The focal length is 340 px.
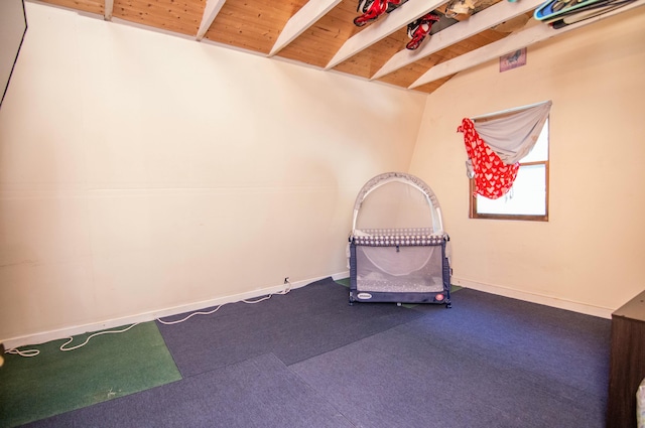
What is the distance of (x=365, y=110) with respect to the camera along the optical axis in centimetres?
452

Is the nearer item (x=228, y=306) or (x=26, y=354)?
(x=26, y=354)

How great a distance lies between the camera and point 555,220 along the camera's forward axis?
3.87 meters

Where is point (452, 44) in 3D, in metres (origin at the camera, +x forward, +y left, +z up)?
(3.61, -1.36, 1.78)

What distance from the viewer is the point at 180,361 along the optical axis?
107 inches

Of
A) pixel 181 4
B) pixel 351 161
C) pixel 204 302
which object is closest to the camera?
pixel 181 4

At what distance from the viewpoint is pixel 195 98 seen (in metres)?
3.35

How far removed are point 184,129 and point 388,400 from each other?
295 centimetres

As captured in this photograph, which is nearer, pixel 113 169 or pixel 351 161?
pixel 113 169

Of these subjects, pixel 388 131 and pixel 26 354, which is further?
pixel 388 131

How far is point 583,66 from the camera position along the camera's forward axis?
142 inches

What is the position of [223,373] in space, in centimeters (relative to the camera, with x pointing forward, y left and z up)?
(254, 73, -118)

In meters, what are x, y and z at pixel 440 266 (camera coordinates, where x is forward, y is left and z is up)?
(4.00, -1.37, -0.61)

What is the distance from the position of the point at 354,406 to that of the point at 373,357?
67 centimetres

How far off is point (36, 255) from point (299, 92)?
2.95 m

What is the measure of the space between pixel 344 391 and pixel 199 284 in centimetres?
225

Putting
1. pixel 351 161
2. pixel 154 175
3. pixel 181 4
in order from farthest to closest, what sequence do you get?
1. pixel 351 161
2. pixel 154 175
3. pixel 181 4

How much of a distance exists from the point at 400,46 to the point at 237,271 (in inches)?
127

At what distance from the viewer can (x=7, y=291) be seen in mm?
2877

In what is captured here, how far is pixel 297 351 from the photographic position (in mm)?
2879

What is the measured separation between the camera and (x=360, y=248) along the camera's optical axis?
4145 mm

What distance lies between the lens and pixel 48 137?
283 centimetres

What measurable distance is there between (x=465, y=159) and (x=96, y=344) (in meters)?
4.68
